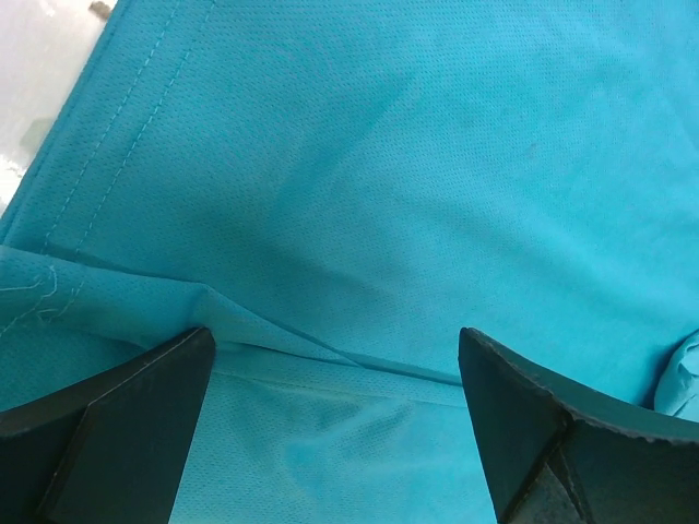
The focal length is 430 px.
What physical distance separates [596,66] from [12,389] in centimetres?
24.4

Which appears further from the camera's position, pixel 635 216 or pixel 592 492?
pixel 635 216

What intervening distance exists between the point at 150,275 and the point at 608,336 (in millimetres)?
247

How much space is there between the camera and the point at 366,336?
17.8 cm

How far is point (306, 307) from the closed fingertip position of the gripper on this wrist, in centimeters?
2.0

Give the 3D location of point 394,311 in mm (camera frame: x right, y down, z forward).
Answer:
(16, 19, 180)

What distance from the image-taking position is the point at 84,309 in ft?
0.407

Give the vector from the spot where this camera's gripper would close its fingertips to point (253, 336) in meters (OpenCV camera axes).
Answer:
(-0.029, 0.001, 0.006)

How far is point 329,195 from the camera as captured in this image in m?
0.151

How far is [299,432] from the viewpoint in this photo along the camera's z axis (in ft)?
0.579

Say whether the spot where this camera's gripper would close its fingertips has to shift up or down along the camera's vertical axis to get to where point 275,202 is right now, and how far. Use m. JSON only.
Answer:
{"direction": "up", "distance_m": 0.046}

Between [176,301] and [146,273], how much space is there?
0.042ft

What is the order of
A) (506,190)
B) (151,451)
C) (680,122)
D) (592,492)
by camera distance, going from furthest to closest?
(680,122) > (506,190) > (151,451) > (592,492)

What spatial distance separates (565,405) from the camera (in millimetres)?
79

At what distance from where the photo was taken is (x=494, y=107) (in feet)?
0.546

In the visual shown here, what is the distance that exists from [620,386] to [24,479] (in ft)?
1.011

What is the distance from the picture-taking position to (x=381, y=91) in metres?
0.146

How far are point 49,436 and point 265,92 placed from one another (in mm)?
105

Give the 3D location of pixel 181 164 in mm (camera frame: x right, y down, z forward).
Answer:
(-52, -30, 127)

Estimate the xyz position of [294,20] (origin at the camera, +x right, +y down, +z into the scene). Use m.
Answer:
(-0.019, -0.074, 0.128)

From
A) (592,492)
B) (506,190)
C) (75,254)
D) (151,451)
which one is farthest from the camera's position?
(506,190)

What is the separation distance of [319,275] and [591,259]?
0.147 m

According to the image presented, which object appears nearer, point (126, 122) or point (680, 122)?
point (126, 122)

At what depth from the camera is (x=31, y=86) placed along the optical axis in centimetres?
11.0

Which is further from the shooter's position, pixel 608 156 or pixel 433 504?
pixel 433 504

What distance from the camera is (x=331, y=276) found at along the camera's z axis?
0.162m

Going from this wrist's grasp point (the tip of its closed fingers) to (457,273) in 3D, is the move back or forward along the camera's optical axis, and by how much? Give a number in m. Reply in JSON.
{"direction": "forward", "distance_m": 0.039}
